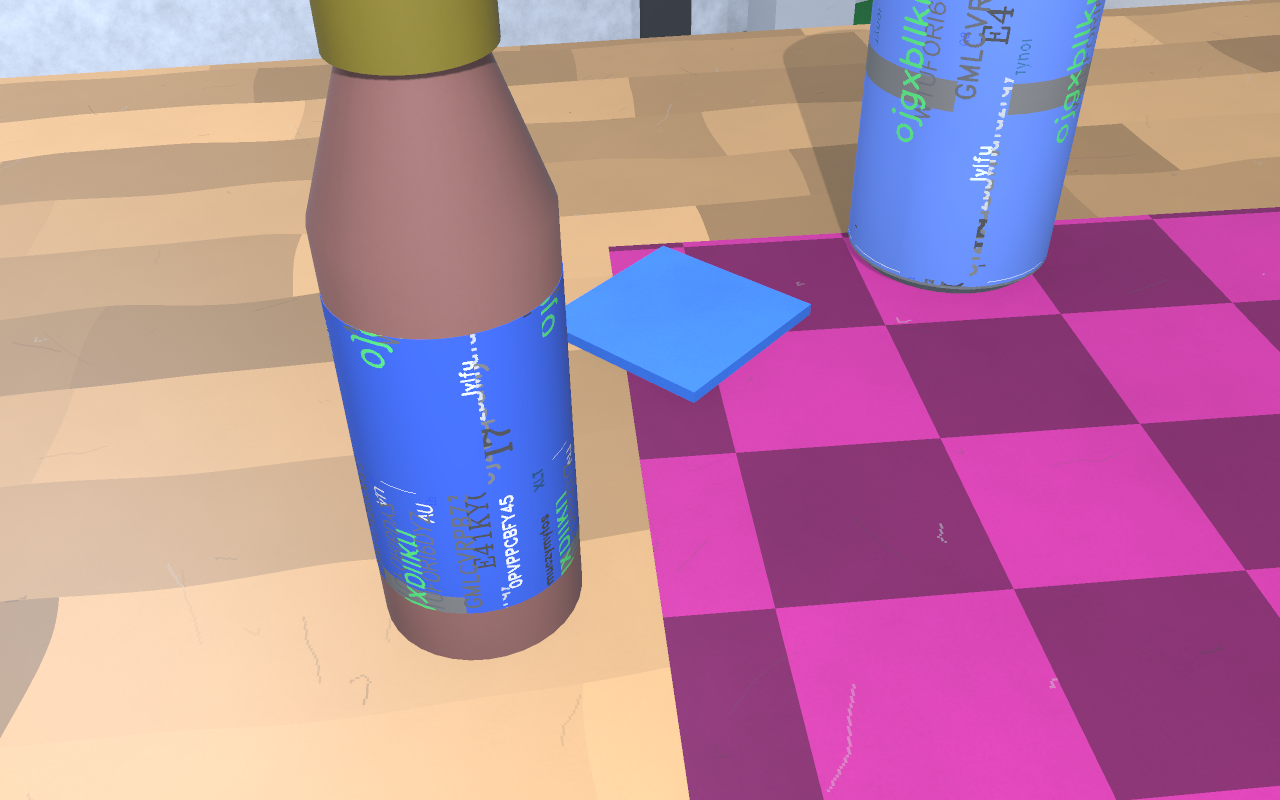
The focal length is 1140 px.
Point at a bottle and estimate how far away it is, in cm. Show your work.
Position in the image: (446, 324)
Edge pixels: (328, 334), (565, 318)
Apparent size = √((565 − 328)² + (334 − 318)²) = 238 px
Actual size ≈ 4.4 cm
Depth = focal length × actual size ÷ apparent size = 1140 × 4.4 ÷ 238 = 21.1 cm
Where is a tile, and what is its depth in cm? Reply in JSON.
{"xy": [680, 321], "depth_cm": 34.9}
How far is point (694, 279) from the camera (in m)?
0.369
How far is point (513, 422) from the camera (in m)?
0.215
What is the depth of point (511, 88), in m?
0.511
